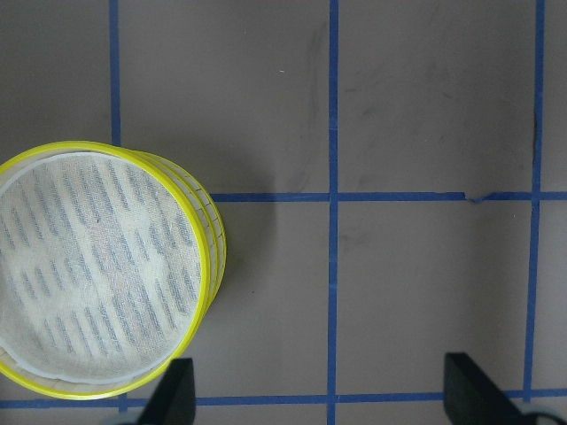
1. my fingertips and the steamer, less than 10 cm apart?
no
